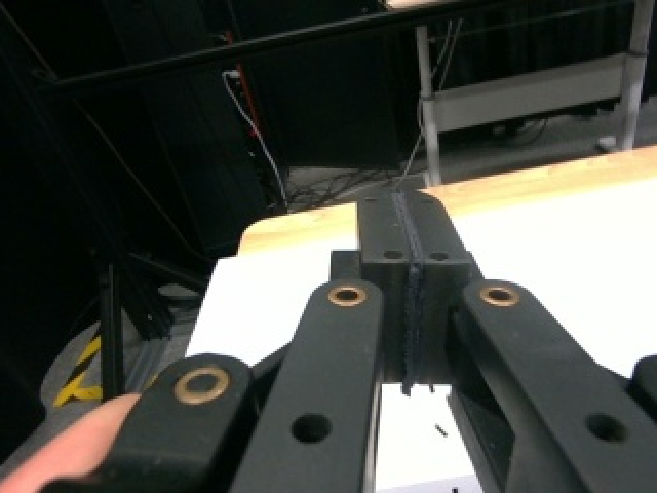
> How far does the spot at pixel x=46, y=391 lie from the point of view of this shot in m?
The camera is 1.26 m from the spot at pixel x=46, y=391.
> Find the distance between the spot at pixel x=25, y=309 and the spot at pixel x=228, y=210. Report lengths in m.
Just about 0.58 m.
> Tell me the distance from the viewpoint to the spot at pixel x=452, y=48. Report lengths in m.
It's 1.70 m away.
